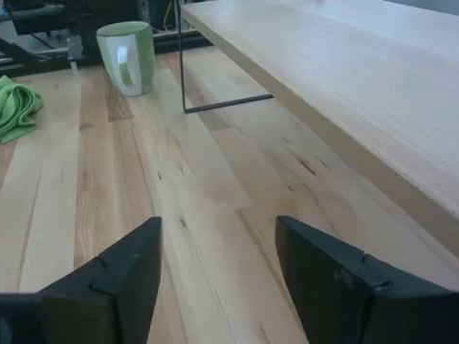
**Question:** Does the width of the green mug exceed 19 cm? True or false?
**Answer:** False.

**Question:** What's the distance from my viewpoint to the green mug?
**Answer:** 46.5 cm.

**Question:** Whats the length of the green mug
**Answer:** 12.8 cm.

